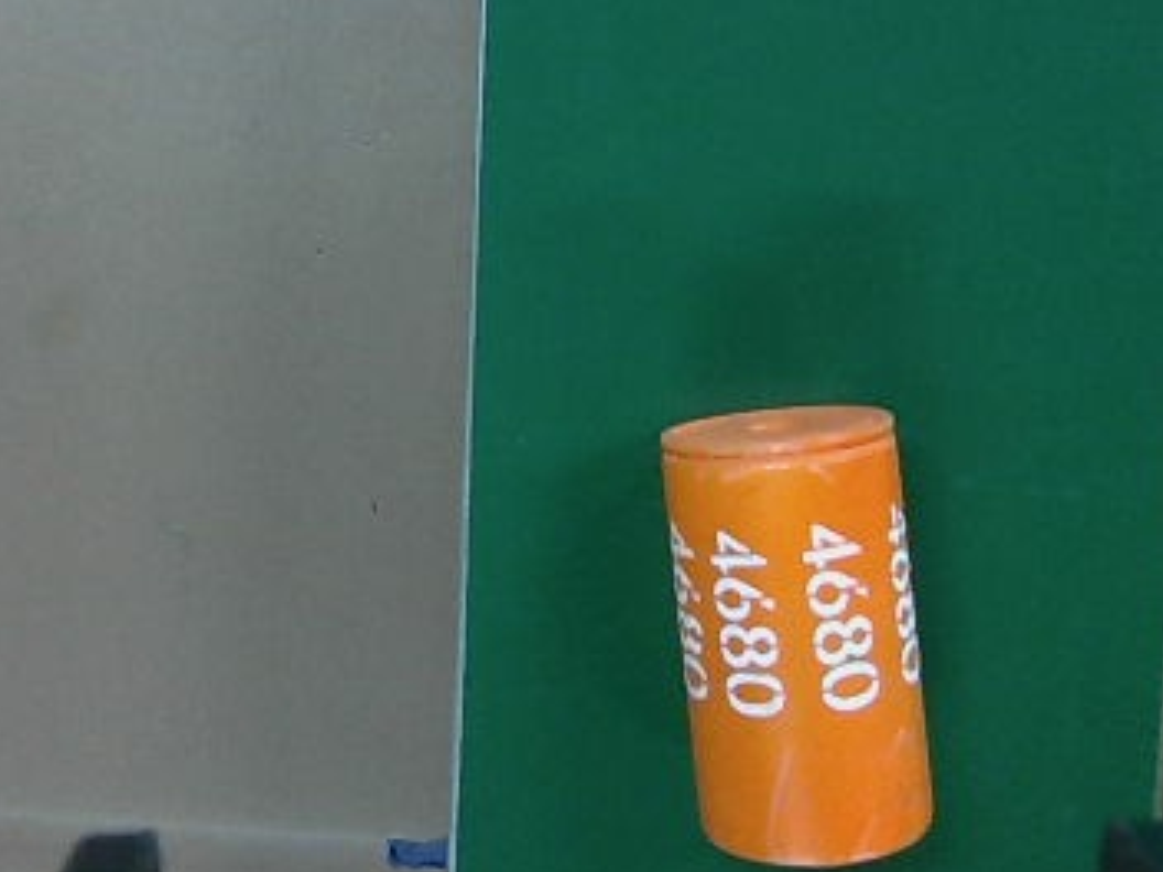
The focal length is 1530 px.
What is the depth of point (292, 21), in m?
0.388
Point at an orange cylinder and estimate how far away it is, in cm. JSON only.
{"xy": [791, 559], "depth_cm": 28.8}
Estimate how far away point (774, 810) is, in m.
0.300
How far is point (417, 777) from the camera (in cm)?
39.8
